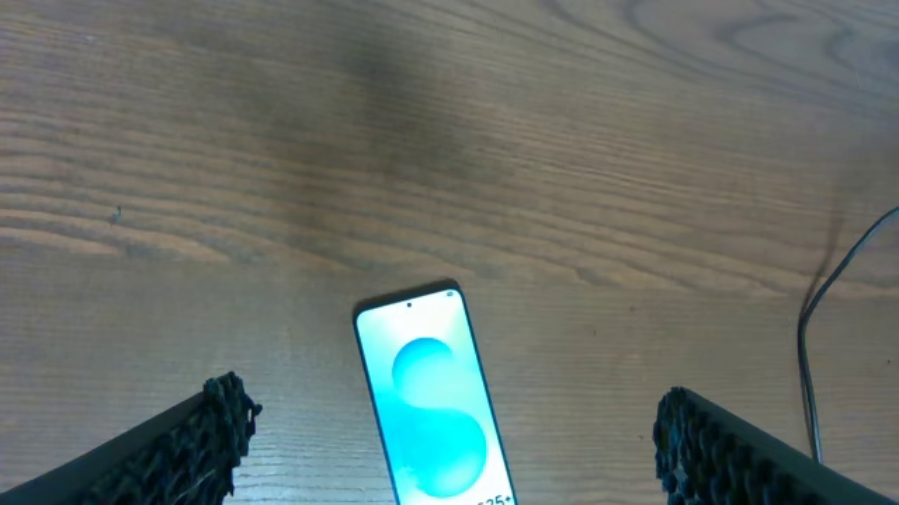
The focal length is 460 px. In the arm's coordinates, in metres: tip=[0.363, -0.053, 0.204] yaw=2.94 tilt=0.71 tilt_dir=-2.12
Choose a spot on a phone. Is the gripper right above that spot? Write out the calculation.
Phone: at (447, 467)
Where the gripper would land: (360, 367)
Offset right in the image ≈ 0.057 m
Offset up in the image ≈ -0.063 m
Image right, in the arm's axes = (cos(yaw), sin(yaw)) = (cos(2.94), sin(2.94)) = (-0.980, 0.200)
Image up, in the arm's axes = (-sin(yaw), cos(yaw)) = (-0.200, -0.980)
Move = offset right × image right + offset up × image up = 0.057 × (-0.980, 0.200) + (-0.063) × (-0.200, -0.980) = (-0.043, 0.073) m
Target = tip + move = (0.363, -0.053) + (-0.043, 0.073) = (0.320, 0.020) m
Length of the move = √((-0.043)² + 0.073²) = 0.085 m
Lined up (within 0.02 m)? 0.085 ≥ 0.02, so no
